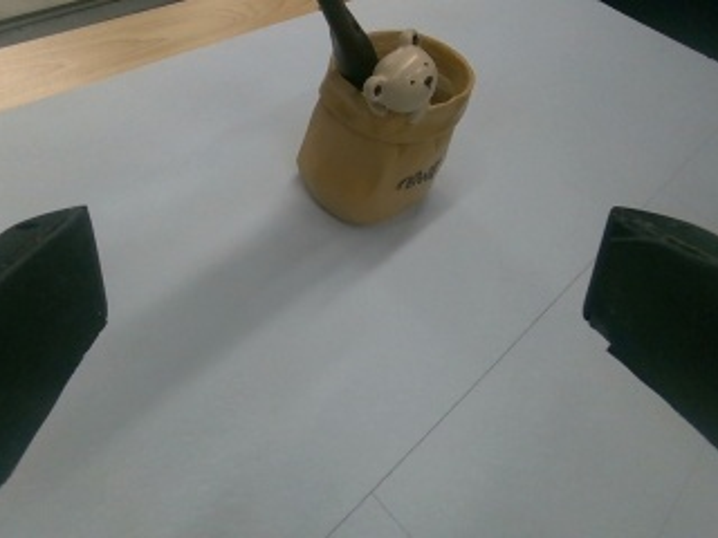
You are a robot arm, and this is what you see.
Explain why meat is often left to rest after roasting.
Resting lets the juices settle back into the meat so that it stays moist when cut.

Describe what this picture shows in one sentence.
Between two dark gripper fingers, a tan sack-shaped pot with a small pale animal figure on its rim and a dark object sticking out of it stands on a pale surface.

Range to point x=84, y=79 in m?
0.338

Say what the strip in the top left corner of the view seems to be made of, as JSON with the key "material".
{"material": "wood"}

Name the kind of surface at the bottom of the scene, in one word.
Floor

